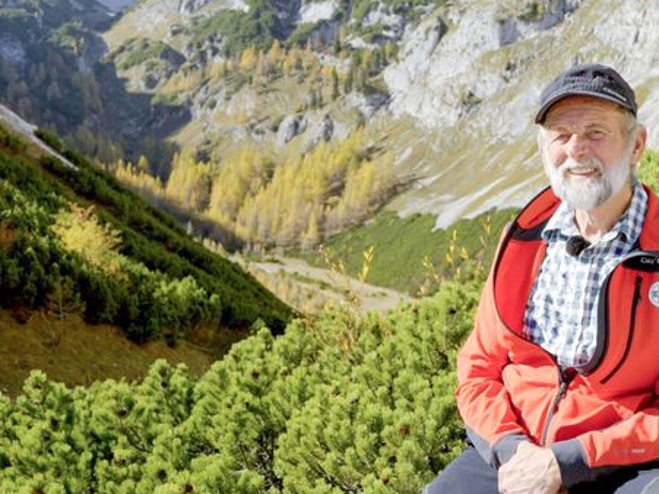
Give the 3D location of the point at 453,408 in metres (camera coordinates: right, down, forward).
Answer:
(0.83, 1.08, 4.45)

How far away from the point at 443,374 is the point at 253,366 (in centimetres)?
214

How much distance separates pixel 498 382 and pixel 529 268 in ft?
2.16

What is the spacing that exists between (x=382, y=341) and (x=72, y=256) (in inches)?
487

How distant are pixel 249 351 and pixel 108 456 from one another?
1616 millimetres

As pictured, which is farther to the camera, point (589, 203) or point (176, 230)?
point (176, 230)

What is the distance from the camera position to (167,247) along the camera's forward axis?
86.4ft

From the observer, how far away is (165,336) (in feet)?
57.1

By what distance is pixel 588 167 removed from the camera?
3.33 metres

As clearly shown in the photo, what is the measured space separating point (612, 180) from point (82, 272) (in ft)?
48.6

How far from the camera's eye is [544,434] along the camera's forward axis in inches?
130

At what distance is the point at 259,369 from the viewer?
6.44 metres

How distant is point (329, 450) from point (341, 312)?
7.46ft

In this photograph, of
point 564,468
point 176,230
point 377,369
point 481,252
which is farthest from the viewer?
point 176,230

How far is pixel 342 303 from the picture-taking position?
7099mm

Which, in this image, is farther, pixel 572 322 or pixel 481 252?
pixel 481 252

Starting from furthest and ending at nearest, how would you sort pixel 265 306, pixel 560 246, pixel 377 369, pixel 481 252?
pixel 265 306
pixel 481 252
pixel 377 369
pixel 560 246

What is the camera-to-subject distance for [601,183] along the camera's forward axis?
329 cm

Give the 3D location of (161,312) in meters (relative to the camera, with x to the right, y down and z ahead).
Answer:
(-4.12, 1.62, 17.36)

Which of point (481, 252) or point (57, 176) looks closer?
point (481, 252)

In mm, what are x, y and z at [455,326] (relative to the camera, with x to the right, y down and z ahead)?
(1012, 641, 5358)

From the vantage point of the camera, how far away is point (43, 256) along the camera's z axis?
52.1 feet

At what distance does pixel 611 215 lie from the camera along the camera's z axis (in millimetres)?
3418
